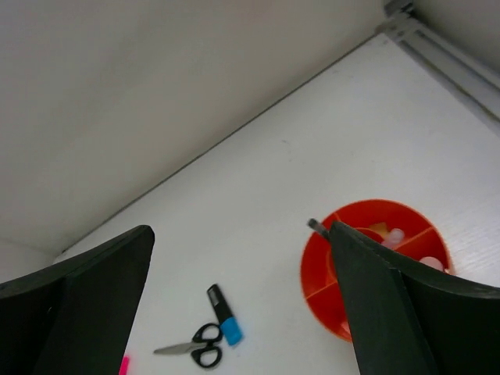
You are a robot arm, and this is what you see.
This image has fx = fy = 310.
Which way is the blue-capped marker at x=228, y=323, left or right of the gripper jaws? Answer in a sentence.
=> The side of the gripper that the blue-capped marker at x=228, y=323 is on is the left.
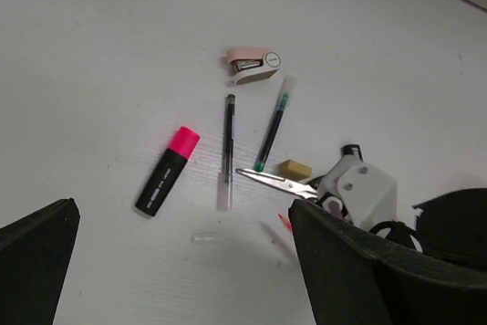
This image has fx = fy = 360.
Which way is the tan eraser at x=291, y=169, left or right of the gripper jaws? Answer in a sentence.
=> The side of the gripper that the tan eraser at x=291, y=169 is on is the right.
